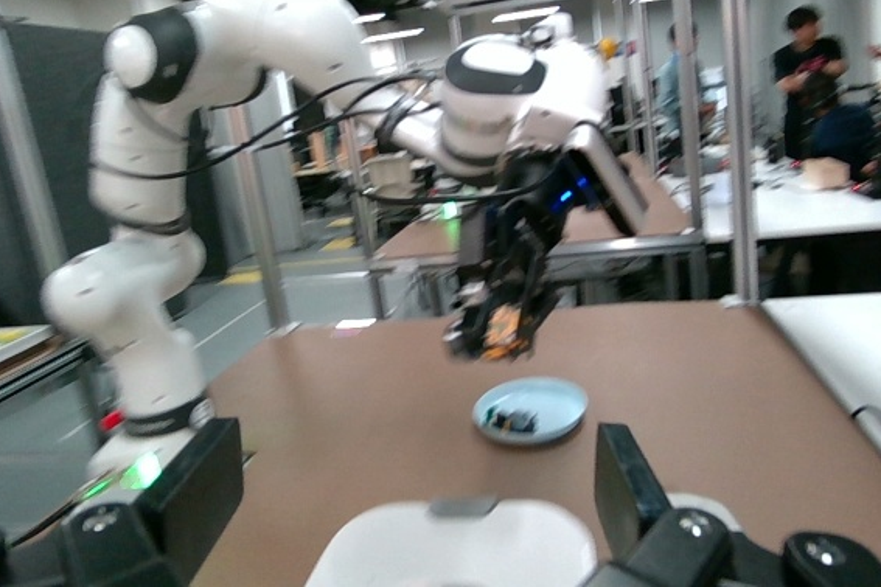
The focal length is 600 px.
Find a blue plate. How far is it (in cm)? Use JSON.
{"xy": [557, 401], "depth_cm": 100.9}
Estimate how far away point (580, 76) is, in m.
0.629
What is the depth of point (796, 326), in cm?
120.4
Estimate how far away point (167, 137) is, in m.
0.743
